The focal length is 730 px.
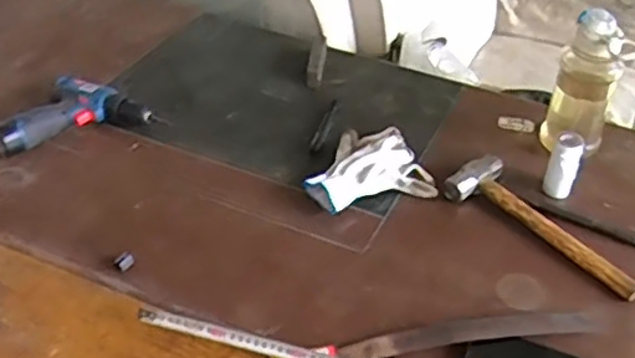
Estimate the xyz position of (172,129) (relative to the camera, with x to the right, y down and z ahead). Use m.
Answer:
(-0.232, -0.079, 1.211)

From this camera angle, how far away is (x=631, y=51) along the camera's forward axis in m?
1.025

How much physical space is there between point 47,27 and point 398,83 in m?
0.687

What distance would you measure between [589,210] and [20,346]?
0.786m

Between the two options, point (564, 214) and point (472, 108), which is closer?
point (564, 214)

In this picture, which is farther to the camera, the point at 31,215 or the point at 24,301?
the point at 31,215

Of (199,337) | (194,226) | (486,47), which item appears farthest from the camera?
(486,47)

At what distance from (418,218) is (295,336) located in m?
0.285

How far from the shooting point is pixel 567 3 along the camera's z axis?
2167 mm

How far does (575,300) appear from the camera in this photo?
37.39 inches

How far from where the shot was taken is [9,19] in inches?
58.48

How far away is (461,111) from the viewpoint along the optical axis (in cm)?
127.8

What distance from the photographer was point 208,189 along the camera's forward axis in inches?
43.72

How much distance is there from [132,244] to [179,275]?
0.285ft

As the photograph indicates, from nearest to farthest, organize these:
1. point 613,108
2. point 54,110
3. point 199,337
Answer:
point 199,337, point 54,110, point 613,108

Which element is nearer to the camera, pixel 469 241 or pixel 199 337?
pixel 199 337

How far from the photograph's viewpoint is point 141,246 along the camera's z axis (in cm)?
102.4

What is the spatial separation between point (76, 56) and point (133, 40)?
0.353 feet

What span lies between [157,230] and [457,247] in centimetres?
42.6

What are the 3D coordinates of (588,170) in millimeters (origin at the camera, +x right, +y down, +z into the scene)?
(426, -13, 1118)

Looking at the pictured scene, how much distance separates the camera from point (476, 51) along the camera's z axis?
2.177 m

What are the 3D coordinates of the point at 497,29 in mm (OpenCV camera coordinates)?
(554, -461, 2209)

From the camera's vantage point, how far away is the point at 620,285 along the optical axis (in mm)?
970
